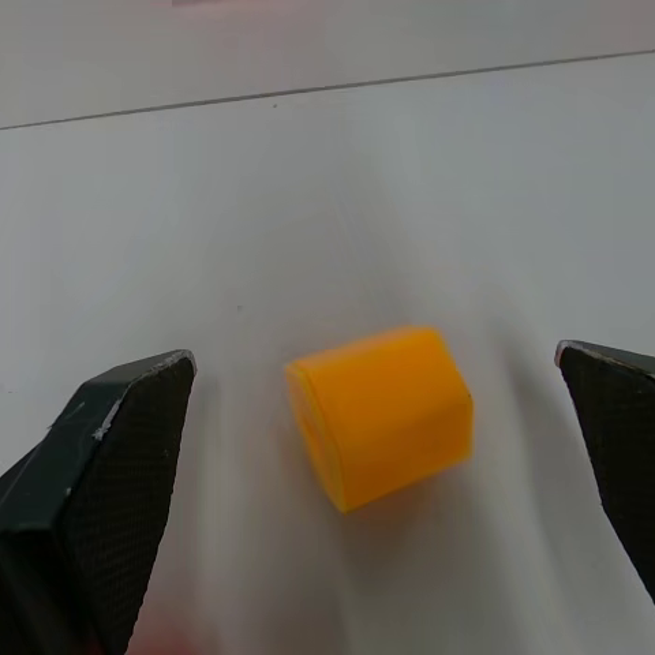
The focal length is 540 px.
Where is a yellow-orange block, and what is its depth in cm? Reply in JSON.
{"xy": [380, 414], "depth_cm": 9.6}
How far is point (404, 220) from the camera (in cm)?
15.3
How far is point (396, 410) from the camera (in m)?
0.10
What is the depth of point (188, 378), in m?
0.10
